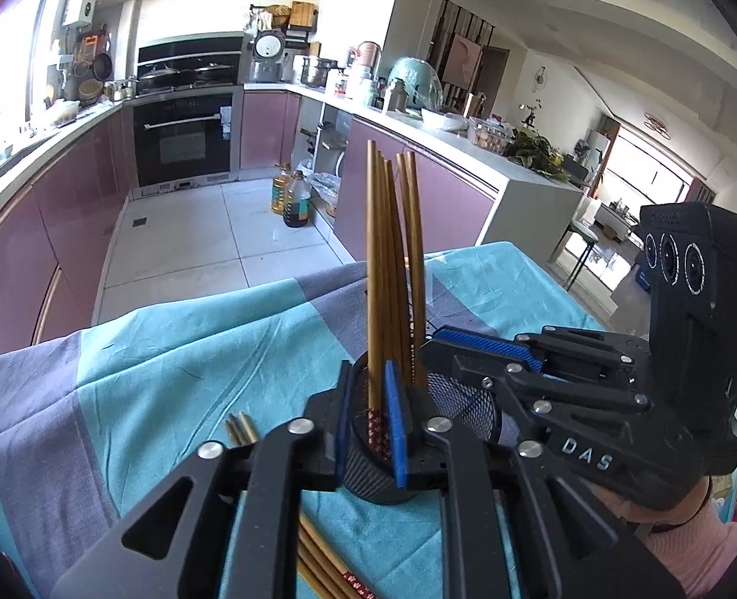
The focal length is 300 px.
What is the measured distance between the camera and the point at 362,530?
165mm

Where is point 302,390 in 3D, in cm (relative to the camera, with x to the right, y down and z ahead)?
(-5.6, 7.7, 24.0)

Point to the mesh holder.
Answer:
(462, 405)

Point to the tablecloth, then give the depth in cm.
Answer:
(172, 367), 21.0 cm

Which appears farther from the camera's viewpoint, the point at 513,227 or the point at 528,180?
the point at 513,227

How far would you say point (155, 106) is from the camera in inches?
51.21

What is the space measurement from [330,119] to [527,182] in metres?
1.208

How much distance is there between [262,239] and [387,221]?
1622mm

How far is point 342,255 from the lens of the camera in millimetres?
1560

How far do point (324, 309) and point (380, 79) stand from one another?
167.8cm

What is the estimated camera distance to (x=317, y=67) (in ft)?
4.914

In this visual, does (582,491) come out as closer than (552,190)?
Yes

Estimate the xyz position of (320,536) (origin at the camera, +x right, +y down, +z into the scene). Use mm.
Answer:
(-32, 162, 153)

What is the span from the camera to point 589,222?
12.739 feet

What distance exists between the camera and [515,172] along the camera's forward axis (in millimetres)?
710

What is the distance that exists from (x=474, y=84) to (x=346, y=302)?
13.104 feet

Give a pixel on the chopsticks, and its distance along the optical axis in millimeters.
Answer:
(376, 290), 146 millimeters

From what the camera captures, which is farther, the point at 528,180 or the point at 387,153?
the point at 387,153

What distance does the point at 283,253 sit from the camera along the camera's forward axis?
155.8 centimetres

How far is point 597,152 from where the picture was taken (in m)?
4.314
